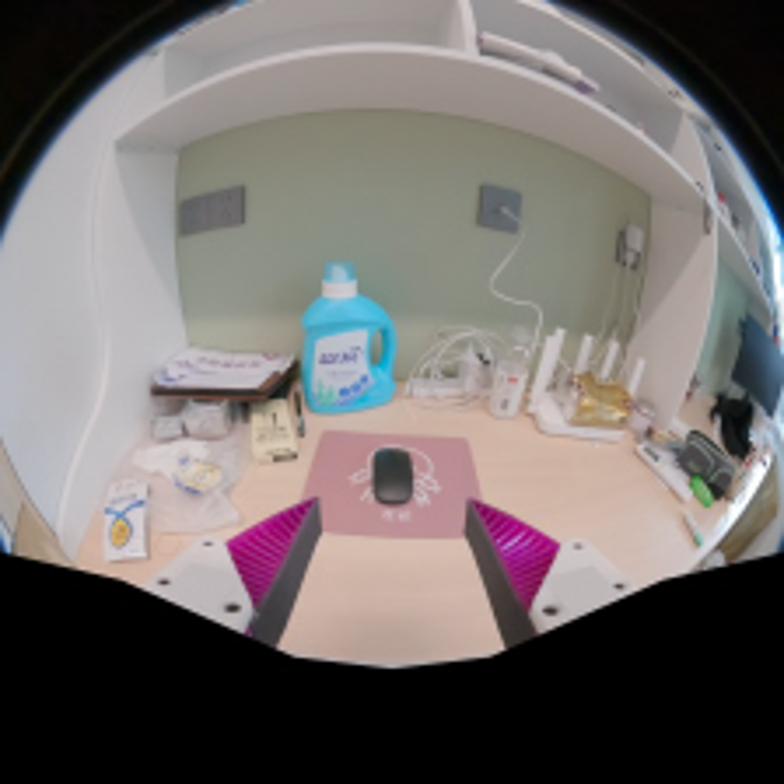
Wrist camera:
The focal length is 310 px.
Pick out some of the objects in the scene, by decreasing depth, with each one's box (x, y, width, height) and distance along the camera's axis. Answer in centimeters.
1. white power strip: [406, 378, 60, 21], 64.4 cm
2. blue detergent bottle: [301, 262, 95, 151], 54.4 cm
3. clear plastic bottle: [490, 343, 38, 77], 53.9 cm
4. brown clipboard: [150, 360, 148, 42], 53.9 cm
5. beige box: [252, 399, 46, 63], 46.6 cm
6. pink mouse pad: [304, 430, 176, 109], 46.3 cm
7. black computer mouse: [371, 448, 42, 56], 44.5 cm
8. clear plastic bag: [116, 427, 132, 109], 33.4 cm

